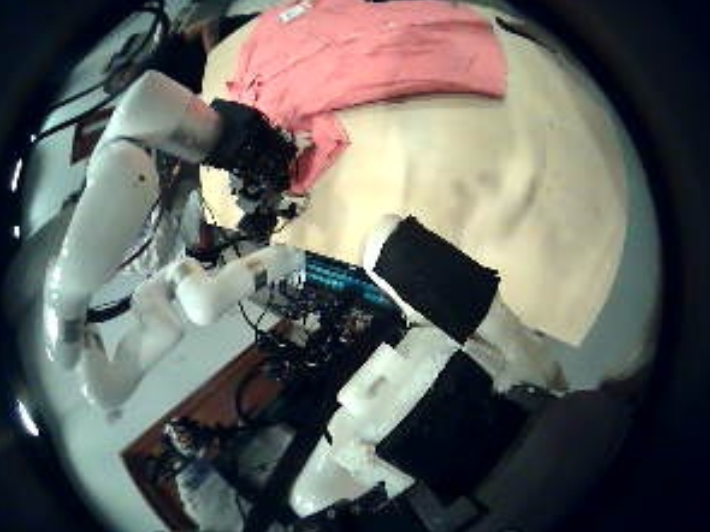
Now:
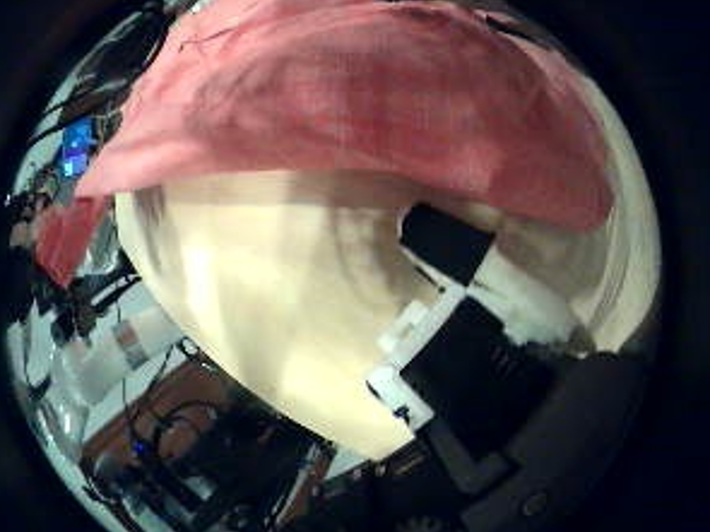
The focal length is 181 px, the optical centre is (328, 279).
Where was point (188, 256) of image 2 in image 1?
[338, 176]
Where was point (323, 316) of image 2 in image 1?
[420, 176]
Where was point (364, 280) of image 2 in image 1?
[432, 157]
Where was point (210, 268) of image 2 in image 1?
[357, 176]
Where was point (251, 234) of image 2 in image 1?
[386, 152]
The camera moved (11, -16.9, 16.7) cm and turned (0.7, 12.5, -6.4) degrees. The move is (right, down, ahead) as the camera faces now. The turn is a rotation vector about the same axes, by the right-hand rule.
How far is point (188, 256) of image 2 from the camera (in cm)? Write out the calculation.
In image 1: (338, 176)
Lens distortion: too large to triangulate
Depth ~ 15.3 cm
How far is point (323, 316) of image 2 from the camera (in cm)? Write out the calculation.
In image 1: (420, 176)
Lens distortion: too large to triangulate
Depth ~ 10.9 cm
